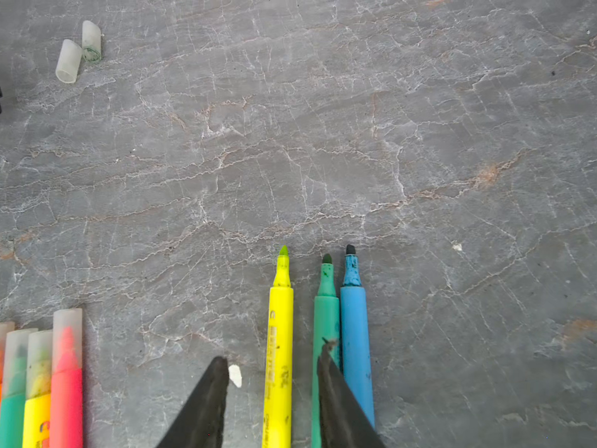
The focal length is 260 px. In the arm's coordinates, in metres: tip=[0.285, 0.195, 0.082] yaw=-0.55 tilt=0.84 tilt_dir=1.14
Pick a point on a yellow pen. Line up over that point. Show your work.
Yellow pen: at (280, 361)
Where the gripper would land: (279, 356)
Gap right in the image: about 0.001 m
Gap up in the image: about -0.003 m
Image right, in the arm's axes = (cos(yaw), sin(yaw)) = (cos(-0.55), sin(-0.55)) = (0.853, -0.523)
Image up, in the arm's axes = (-sin(yaw), cos(yaw)) = (0.523, 0.853)
Move = gap right * image right + gap up * image up = 0.001 * (0.853, -0.523) + (-0.003) * (0.523, 0.853) = (-0.001, -0.003) m
Goal = tip + move = (0.285, 0.195) + (-0.001, -0.003) = (0.284, 0.192) m
Distance to move = sqrt((-0.001)^2 + (-0.003)^2) = 0.003 m
Lined up to begin with (within 0.02 m)? 0.003 < 0.02, so yes
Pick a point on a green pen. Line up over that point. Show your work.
Green pen: at (325, 313)
Where the gripper would land: (279, 356)
Gap right in the image: about 0.028 m
Gap up in the image: about 0.022 m
Image right, in the arm's axes = (cos(yaw), sin(yaw)) = (cos(-0.55), sin(-0.55)) = (0.853, -0.523)
Image up, in the arm's axes = (-sin(yaw), cos(yaw)) = (0.523, 0.853)
Move = gap right * image right + gap up * image up = 0.028 * (0.853, -0.523) + 0.022 * (0.523, 0.853) = (0.035, 0.004) m
Goal = tip + move = (0.285, 0.195) + (0.035, 0.004) = (0.320, 0.199) m
Distance to move = sqrt(0.035^2 + 0.004^2) = 0.035 m
Lined up to begin with (within 0.02 m)? 0.035 >= 0.02, so no
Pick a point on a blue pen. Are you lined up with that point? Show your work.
Blue pen: at (354, 341)
Where the gripper would land: (279, 356)
Gap right in the image: about 0.042 m
Gap up in the image: about 0.007 m
Image right, in the arm's axes = (cos(yaw), sin(yaw)) = (cos(-0.55), sin(-0.55)) = (0.853, -0.523)
Image up, in the arm's axes = (-sin(yaw), cos(yaw)) = (0.523, 0.853)
Move = gap right * image right + gap up * image up = 0.042 * (0.853, -0.523) + 0.007 * (0.523, 0.853) = (0.039, -0.016) m
Goal = tip + move = (0.285, 0.195) + (0.039, -0.016) = (0.324, 0.179) m
Distance to move = sqrt(0.039^2 + (-0.016)^2) = 0.042 m
Lined up (within 0.02 m)? 0.042 >= 0.02, so no
